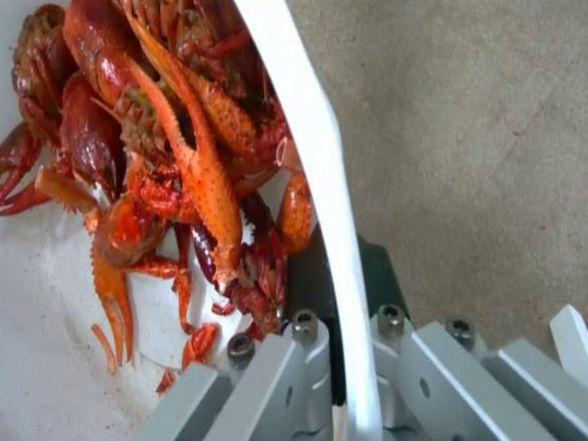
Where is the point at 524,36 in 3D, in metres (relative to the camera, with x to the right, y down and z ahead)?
(0.414, -0.247, 0.567)

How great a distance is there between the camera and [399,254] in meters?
0.755

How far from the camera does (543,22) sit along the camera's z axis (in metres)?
0.550

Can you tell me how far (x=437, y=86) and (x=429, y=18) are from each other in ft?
0.325

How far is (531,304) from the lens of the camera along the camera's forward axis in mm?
675

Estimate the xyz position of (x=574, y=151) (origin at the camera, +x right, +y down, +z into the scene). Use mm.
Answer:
(518, -95, 580)

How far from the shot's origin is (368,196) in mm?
762

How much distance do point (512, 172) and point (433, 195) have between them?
150 millimetres

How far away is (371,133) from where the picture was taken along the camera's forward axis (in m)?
0.728

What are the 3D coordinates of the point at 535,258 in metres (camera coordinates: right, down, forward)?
(0.496, 0.058, 0.651)

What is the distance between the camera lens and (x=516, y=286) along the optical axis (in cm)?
67.9

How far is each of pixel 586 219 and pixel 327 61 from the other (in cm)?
56.9

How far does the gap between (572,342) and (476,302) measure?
17.0cm

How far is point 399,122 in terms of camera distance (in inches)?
27.41

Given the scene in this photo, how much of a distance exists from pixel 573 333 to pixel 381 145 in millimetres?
451

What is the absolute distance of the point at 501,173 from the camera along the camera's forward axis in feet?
2.078

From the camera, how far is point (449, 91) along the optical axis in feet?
2.098

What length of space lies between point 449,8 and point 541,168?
11.38 inches

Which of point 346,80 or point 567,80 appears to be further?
point 346,80
